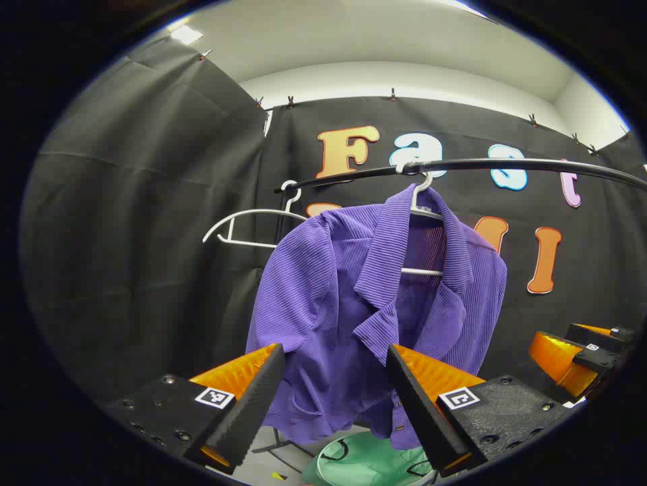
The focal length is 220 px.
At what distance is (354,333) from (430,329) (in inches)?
4.55

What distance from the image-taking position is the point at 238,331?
2.792ft

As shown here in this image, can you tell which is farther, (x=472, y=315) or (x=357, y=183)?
(x=357, y=183)

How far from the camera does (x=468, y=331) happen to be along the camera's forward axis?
260 millimetres

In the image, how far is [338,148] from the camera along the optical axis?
86.9cm

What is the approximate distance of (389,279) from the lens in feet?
0.863

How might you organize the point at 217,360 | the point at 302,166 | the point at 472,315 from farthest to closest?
the point at 302,166, the point at 217,360, the point at 472,315

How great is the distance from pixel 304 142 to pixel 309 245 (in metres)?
0.874

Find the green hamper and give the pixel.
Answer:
[373, 462]

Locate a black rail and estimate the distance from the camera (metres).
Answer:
(481, 164), 0.226 metres

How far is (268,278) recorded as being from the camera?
0.286 metres

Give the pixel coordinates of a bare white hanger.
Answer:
(245, 226)

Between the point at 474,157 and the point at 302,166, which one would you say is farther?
the point at 302,166

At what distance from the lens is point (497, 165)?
209 mm

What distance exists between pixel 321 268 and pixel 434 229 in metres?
0.196

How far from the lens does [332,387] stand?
29.9 centimetres

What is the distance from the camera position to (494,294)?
0.263 meters

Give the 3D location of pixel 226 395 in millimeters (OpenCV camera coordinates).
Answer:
(-45, 76, 65)

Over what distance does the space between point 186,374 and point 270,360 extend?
822 millimetres

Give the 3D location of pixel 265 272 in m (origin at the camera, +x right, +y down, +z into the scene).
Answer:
(-0.082, 0.046, 0.291)
